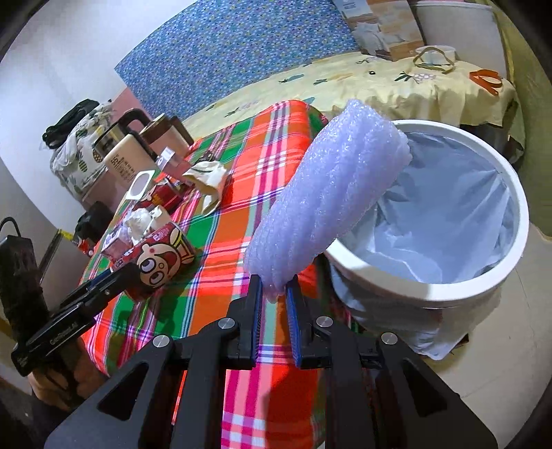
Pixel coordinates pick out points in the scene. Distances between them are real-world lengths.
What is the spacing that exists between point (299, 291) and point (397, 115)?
0.625 m

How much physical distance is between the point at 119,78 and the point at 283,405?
201.2 cm

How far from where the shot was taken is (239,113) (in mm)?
873

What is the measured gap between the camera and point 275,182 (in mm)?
246

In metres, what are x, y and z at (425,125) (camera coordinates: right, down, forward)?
(0.206, -0.137, 0.198)

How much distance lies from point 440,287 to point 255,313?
4.43 inches

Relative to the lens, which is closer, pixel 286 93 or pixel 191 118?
pixel 286 93

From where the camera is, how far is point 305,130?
13.06 inches

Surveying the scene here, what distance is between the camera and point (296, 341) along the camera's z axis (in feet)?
0.238

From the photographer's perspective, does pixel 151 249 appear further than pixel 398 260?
No

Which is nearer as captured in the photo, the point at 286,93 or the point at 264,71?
the point at 286,93

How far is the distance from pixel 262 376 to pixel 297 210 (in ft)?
0.374

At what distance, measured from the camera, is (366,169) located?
0.215 feet

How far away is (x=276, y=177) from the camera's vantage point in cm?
25.3

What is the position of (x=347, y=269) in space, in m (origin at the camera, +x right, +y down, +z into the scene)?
(0.054, 0.028, 0.140)

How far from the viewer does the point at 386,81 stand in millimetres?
503

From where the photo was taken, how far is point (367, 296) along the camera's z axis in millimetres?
164
